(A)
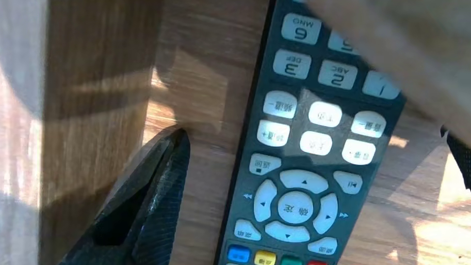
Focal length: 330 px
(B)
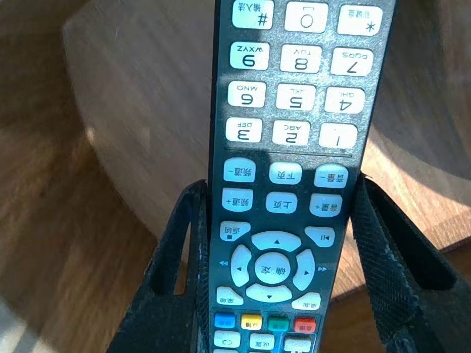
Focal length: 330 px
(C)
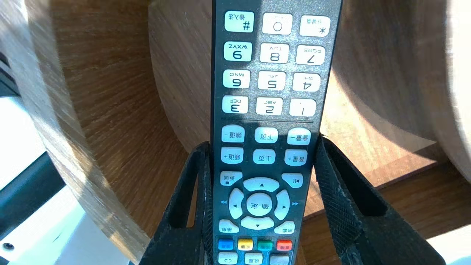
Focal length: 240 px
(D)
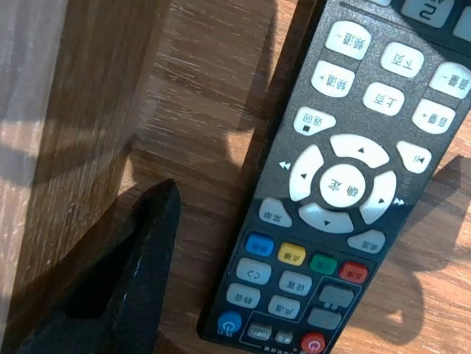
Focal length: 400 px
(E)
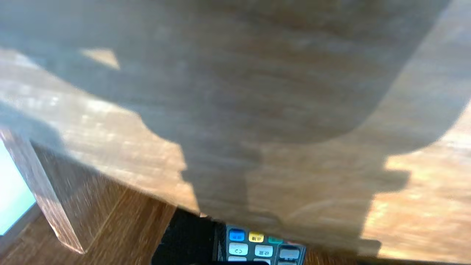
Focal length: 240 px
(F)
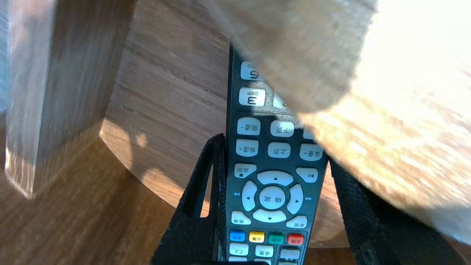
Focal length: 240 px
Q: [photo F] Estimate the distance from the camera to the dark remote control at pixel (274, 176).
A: about 10.7 cm
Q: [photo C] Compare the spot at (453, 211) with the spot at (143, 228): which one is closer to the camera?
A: the spot at (143, 228)
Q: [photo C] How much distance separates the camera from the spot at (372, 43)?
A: about 16.4 cm
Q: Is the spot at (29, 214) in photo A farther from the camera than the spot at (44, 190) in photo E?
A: nope
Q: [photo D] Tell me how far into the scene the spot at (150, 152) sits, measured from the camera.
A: about 13.0 cm
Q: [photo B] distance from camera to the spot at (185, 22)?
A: about 15.1 cm
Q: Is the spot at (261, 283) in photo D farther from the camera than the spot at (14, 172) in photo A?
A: yep
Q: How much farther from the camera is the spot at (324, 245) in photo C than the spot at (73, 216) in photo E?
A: 9.4 cm
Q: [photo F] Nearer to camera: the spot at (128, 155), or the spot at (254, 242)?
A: the spot at (254, 242)
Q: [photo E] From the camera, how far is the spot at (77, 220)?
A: about 13.3 cm
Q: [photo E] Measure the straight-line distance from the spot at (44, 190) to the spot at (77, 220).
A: about 3.4 cm
